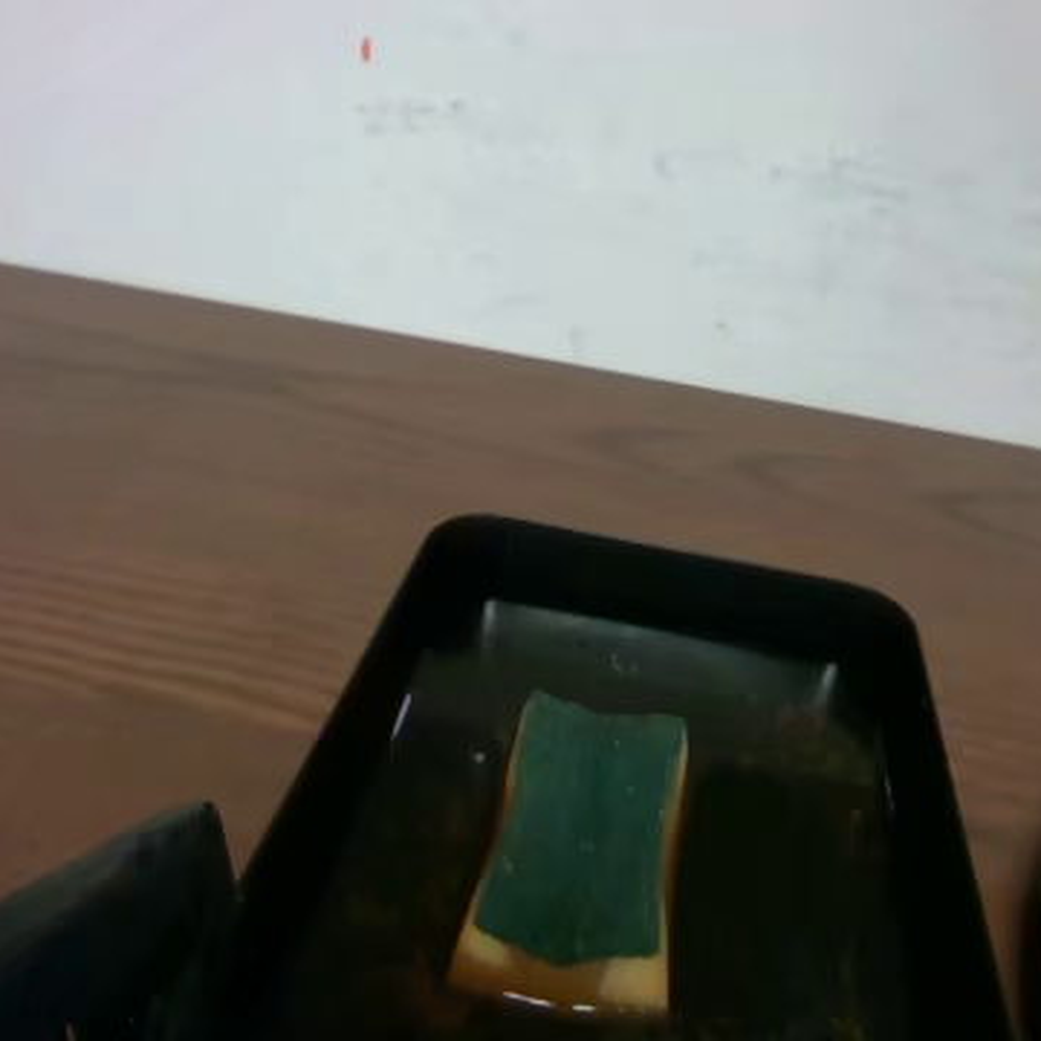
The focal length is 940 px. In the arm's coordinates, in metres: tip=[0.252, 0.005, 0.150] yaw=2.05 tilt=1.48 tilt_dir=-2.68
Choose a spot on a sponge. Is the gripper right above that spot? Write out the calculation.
Sponge: pixel (562, 944)
Going straight down, the gripper lands: below the picture
Error right in the picture ≈ 0.004 m
Error up in the picture ≈ 0.092 m
Picture right, in the arm's axes = (cos(yaw), sin(yaw)) = (cos(2.05), sin(2.05)) = (-0.461, 0.887)
Picture up, in the arm's axes = (-sin(yaw), cos(yaw)) = (-0.887, -0.461)
Move = error right × picture right + error up × picture up = 0.004 × (-0.461, 0.887) + 0.092 × (-0.887, -0.461) = (-0.083, -0.039) m
New position = tip + move = (0.252, 0.005) + (-0.083, -0.039) = (0.169, -0.034) m
Distance to move = √((-0.083)² + (-0.039)²) = 0.092 m
Lined up (within 0.02 m)? 0.092 ≥ 0.02, so no
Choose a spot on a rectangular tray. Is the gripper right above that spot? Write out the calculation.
Rectangular tray: pixel (825, 915)
Going straight down, the gripper lands: below the picture
Error right in the picture ≈ 0.083 m
Error up in the picture ≈ 0.116 m
Picture right, in the arm's axes = (cos(yaw), sin(yaw)) = (cos(2.05), sin(2.05)) = (-0.461, 0.887)
Picture up, in the arm's axes = (-sin(yaw), cos(yaw)) = (-0.887, -0.461)
Move = error right × picture right + error up × picture up = 0.083 × (-0.461, 0.887) + 0.116 × (-0.887, -0.461) = (-0.141, 0.020) m
New position = tip + move = (0.252, 0.005) + (-0.141, 0.020) = (0.111, 0.025) m
Distance to move = √((-0.141)² + 0.020²) = 0.142 m
Lined up (within 0.02 m)? 0.142 ≥ 0.02, so no
